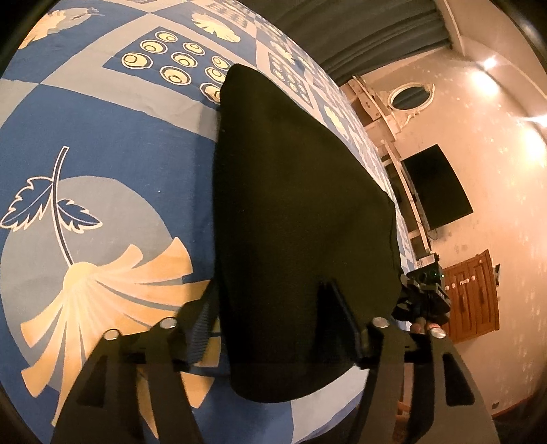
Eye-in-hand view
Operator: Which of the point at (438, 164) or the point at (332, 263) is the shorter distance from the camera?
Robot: The point at (332, 263)
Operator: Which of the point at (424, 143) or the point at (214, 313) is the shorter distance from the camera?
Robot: The point at (214, 313)
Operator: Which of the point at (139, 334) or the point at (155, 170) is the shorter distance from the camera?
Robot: The point at (139, 334)
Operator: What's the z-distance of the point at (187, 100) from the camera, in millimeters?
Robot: 141 mm
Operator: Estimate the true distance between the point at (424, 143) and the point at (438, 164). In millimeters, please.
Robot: 429 mm
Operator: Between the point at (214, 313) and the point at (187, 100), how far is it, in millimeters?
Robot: 161 mm
